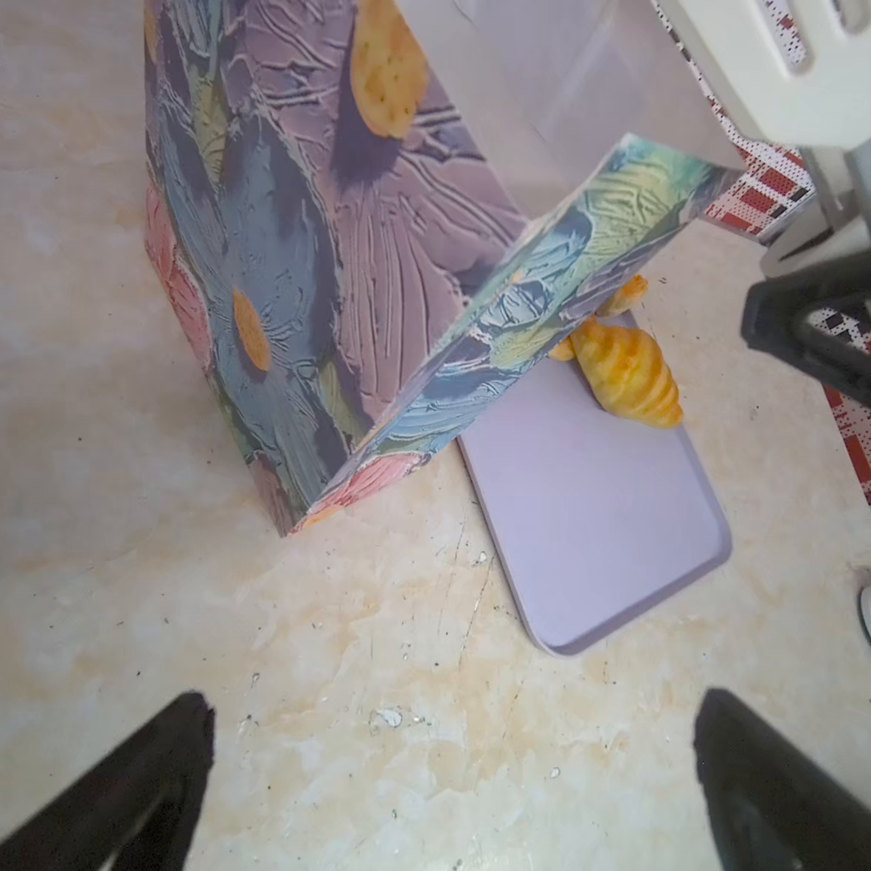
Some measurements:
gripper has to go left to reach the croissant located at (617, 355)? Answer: No
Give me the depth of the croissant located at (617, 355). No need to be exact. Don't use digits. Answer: Forty-four centimetres
